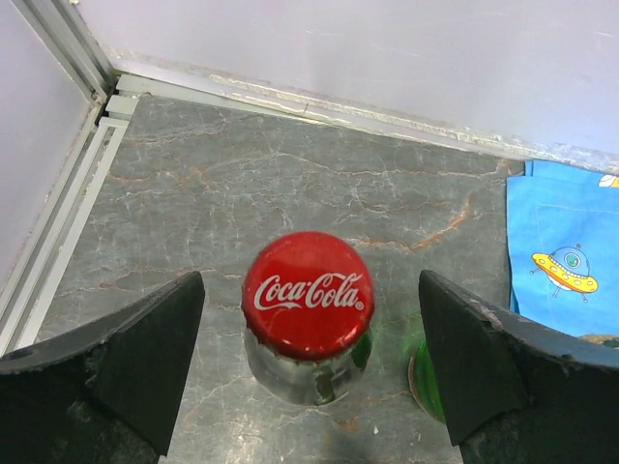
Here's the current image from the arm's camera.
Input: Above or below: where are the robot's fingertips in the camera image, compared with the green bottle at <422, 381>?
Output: above
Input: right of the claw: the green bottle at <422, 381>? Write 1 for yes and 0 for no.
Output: 1
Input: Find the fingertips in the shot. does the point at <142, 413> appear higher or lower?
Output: lower
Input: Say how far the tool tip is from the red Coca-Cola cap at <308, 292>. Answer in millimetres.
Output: 76 millimetres
